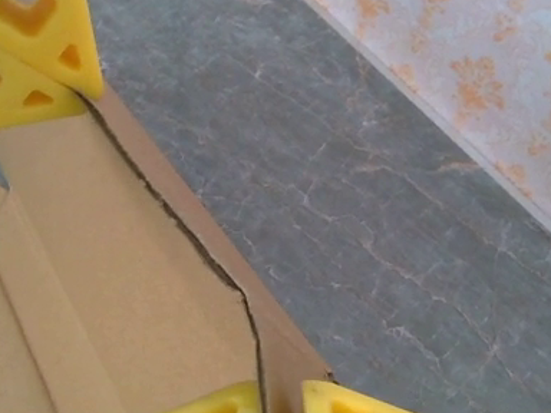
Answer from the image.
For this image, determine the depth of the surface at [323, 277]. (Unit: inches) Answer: 15.4 in
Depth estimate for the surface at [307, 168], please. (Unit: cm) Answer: 44.7 cm
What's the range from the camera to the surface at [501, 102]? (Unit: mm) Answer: 449 mm
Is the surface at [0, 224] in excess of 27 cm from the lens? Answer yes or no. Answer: yes
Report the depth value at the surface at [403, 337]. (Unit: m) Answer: 0.369 m
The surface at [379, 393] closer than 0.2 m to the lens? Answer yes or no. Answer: no
